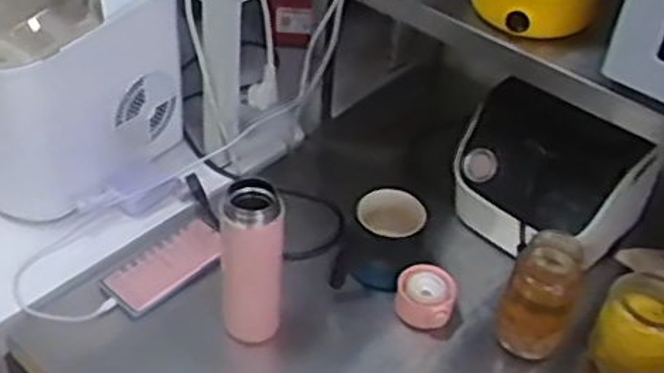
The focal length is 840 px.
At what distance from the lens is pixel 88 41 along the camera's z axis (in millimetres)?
978

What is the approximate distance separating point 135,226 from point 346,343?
1.024 ft

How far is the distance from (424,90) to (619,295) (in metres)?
0.54

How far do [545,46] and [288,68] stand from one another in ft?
1.66

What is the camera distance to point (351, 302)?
0.99 meters

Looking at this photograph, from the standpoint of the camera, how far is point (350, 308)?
0.99m

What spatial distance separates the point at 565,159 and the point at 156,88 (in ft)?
1.73

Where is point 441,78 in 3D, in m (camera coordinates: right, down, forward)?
(0.170, -0.169, 1.330)

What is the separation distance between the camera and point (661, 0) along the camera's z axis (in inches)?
36.60

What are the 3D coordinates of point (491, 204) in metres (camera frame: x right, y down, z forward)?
(0.190, 0.022, 1.019)

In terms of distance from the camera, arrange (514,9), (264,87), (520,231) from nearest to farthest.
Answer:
(514,9) < (520,231) < (264,87)

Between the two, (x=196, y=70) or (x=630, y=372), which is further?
(x=196, y=70)

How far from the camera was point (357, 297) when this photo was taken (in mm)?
1001

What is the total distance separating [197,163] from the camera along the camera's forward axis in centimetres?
116.1

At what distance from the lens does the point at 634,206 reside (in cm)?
99.0

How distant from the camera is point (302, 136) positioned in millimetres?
1223

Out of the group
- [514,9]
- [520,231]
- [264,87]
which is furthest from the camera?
[264,87]

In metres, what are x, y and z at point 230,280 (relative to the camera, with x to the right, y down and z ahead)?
(-0.112, 0.103, 0.922)

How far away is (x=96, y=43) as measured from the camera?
3.251 ft

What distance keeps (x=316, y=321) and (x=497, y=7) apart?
405mm

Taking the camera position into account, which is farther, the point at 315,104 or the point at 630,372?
the point at 315,104

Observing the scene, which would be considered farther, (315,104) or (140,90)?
(315,104)

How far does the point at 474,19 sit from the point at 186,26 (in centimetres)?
38.4
